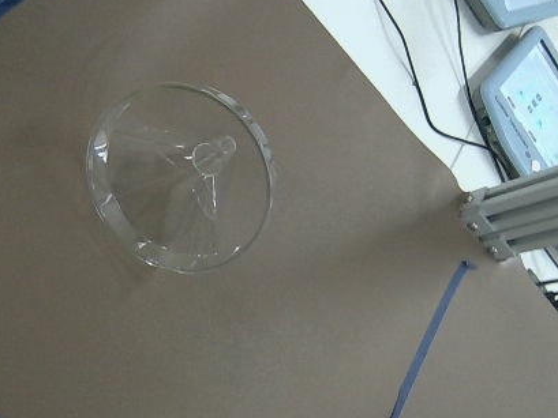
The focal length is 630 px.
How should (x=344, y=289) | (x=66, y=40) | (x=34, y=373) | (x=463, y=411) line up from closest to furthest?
1. (x=34, y=373)
2. (x=66, y=40)
3. (x=344, y=289)
4. (x=463, y=411)

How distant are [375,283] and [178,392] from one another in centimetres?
19.4

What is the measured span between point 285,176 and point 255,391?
0.163 metres

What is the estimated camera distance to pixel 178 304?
0.407 metres

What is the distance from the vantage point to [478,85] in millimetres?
857

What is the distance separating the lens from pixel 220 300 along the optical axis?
426 mm

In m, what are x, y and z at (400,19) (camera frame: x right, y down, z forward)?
(0.150, -0.233, 0.797)

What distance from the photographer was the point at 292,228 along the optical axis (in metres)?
0.477

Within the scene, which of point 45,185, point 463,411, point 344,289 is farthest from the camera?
point 463,411

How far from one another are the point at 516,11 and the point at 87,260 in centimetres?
75.5

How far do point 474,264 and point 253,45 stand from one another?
0.284 metres

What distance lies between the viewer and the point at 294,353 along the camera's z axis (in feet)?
1.473

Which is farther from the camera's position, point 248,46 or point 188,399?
point 248,46

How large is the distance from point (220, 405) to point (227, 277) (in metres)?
0.086

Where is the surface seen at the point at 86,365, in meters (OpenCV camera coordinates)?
(-0.112, 0.092, 0.364)

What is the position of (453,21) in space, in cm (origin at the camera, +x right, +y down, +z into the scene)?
(23.2, -25.0, 86.1)

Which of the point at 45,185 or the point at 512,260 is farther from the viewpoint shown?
the point at 512,260

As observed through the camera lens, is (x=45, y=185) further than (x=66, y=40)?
No

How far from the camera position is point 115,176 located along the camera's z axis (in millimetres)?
405

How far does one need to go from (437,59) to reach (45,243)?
1.972ft

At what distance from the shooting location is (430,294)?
21.46 inches

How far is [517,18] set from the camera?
0.901 m

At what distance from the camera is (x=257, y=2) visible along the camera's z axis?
515mm
